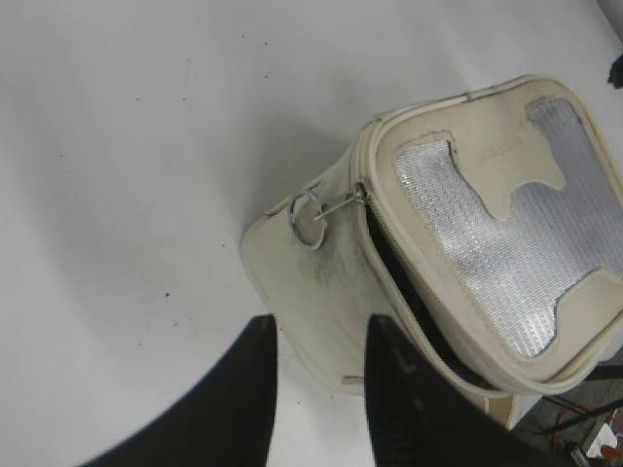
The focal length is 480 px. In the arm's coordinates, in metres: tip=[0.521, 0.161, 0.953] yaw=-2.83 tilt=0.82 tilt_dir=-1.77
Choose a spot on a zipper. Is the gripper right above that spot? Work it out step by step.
Zipper: at (362, 194)
Spot straight below the gripper: (167, 367)
Error right in the image ~ 0.046 m
Error up in the image ~ 0.069 m
Image right, in the arm's axes = (cos(yaw), sin(yaw)) = (cos(-2.83), sin(-2.83)) = (-0.952, -0.307)
Image up, in the arm's axes = (-sin(yaw), cos(yaw)) = (0.307, -0.952)
Move = error right * image right + error up * image up = 0.046 * (-0.952, -0.307) + 0.069 * (0.307, -0.952) = (-0.023, -0.080) m
Goal = tip + move = (0.521, 0.161) + (-0.023, -0.080) = (0.498, 0.081) m
Distance to move = sqrt((-0.023)**2 + (-0.080)**2) = 0.083 m
Lined up (within 0.02 m)? 0.083 >= 0.02, so no
